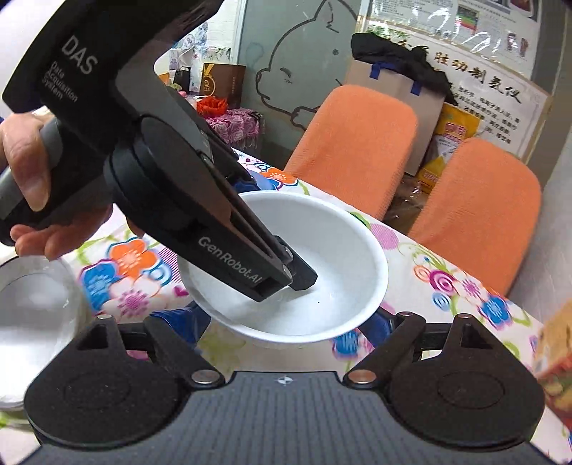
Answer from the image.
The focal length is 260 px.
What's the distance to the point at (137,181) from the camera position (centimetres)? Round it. 7 cm
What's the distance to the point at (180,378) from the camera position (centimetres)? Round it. 6 cm
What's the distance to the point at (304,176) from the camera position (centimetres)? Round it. 93 cm
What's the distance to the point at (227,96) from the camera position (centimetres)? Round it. 153 cm
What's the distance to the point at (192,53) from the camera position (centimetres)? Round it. 175 cm
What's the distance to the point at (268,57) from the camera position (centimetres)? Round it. 141 cm
